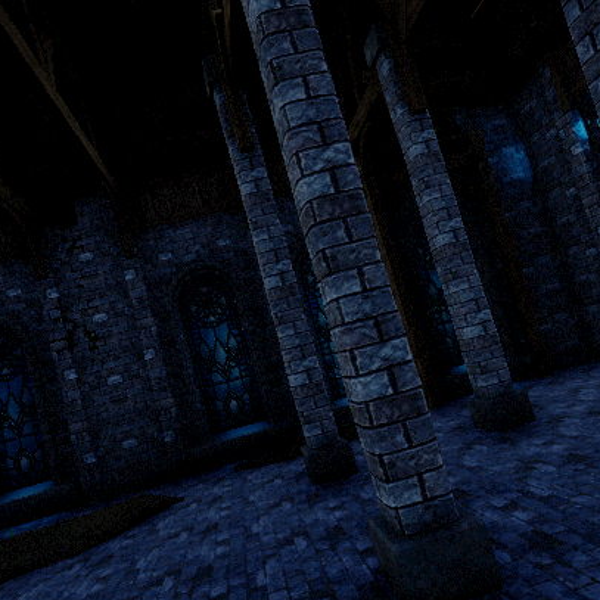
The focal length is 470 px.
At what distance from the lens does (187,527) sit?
22.1 feet

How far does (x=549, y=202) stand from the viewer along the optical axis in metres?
12.5

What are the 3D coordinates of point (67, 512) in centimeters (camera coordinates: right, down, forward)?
(-518, 471, 996)

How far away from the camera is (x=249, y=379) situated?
37.5 feet

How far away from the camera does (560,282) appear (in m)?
12.5

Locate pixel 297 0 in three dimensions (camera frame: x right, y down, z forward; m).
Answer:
(-0.04, -2.47, 4.02)

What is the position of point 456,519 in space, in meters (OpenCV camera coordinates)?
(1.16, 1.65, 3.54)

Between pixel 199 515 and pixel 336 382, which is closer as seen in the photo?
pixel 199 515

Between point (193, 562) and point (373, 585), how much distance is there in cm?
245

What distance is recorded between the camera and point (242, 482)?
8620mm

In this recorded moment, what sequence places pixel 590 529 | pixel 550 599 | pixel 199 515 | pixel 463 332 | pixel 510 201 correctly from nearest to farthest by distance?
1. pixel 550 599
2. pixel 590 529
3. pixel 199 515
4. pixel 463 332
5. pixel 510 201

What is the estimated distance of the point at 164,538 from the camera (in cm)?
646

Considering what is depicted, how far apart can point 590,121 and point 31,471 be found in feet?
49.0

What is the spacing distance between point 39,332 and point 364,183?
27.9ft

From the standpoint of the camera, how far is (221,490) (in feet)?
27.7

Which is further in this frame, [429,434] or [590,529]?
[590,529]

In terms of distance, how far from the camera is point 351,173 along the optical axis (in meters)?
3.86

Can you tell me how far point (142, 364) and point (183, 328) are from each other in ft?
4.20

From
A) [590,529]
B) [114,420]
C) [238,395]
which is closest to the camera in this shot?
[590,529]

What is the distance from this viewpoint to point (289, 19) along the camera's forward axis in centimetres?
399

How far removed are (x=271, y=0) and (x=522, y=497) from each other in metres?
5.27

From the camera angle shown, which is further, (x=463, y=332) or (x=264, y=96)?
(x=264, y=96)

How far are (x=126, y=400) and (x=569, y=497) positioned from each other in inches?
351
